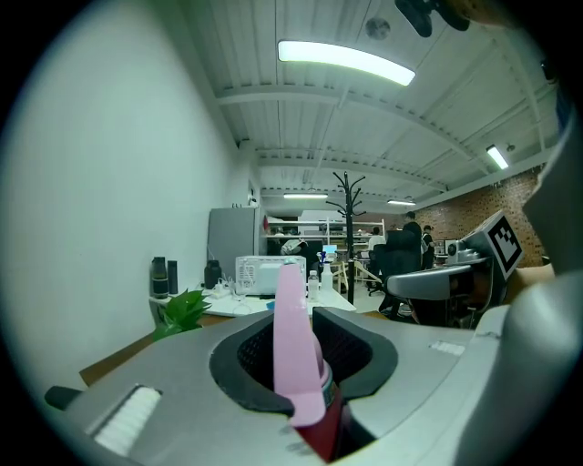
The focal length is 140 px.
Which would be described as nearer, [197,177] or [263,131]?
[197,177]

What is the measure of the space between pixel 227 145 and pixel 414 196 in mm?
5103

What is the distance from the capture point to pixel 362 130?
164.3cm

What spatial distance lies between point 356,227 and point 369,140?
2416 millimetres

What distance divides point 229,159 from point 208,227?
3.288 feet

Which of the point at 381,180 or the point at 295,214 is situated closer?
the point at 381,180

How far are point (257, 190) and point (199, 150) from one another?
147.3cm

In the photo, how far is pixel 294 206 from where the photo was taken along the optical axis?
12.315 feet

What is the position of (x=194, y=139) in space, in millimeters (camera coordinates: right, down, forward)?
(-845, -811, 893)

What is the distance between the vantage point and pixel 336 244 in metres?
3.626

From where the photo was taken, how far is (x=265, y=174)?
2.960 metres

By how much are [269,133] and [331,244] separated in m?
2.938

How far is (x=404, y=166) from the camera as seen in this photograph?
229.3cm

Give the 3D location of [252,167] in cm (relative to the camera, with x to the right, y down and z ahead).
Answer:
(-65.8, -108.5, 208.0)

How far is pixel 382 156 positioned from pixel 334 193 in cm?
167.5

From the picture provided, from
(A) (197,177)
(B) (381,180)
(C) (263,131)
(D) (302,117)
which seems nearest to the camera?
(A) (197,177)

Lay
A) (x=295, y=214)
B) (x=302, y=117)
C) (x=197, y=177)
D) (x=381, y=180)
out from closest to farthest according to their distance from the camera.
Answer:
(x=197, y=177) < (x=302, y=117) < (x=381, y=180) < (x=295, y=214)

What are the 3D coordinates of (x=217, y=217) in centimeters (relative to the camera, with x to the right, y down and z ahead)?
(-76.6, -16.2, 128.6)

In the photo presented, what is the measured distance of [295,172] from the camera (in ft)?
9.546

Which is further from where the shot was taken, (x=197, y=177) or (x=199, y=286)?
(x=197, y=177)

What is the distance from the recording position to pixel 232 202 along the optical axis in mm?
1793

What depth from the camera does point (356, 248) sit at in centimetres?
369.6

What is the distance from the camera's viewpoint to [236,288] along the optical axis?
78.7 cm
